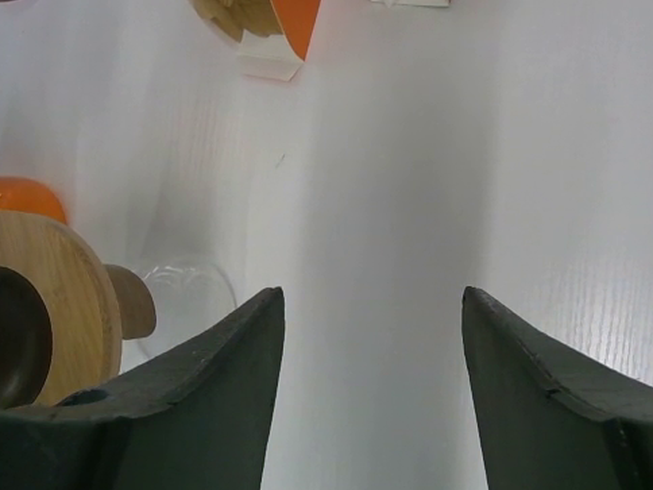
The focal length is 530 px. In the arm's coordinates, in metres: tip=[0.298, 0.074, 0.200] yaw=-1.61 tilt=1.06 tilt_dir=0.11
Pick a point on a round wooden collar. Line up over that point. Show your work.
Round wooden collar: pixel (29, 245)
Going straight down, the gripper lands at: (449, 308)
Gap right in the picture ≈ -0.165 m
Gap up in the picture ≈ 0.026 m
Picture right, in the arm's axes = (cos(yaw), sin(yaw)) = (cos(-1.61), sin(-1.61)) = (-0.039, -0.999)
Picture up, in the arm's axes = (-sin(yaw), cos(yaw)) = (0.999, -0.039)
Move = gap right · picture right + gap up · picture up = -0.165 · (-0.039, -0.999) + 0.026 · (0.999, -0.039) = (0.032, 0.164) m
New position = tip + move = (0.298, 0.074) + (0.032, 0.164) = (0.330, 0.238) m
Distance to move = √(0.032² + 0.164²) = 0.167 m
Lined up before moving (within 0.02 m)? 0.167 ≥ 0.02, so no
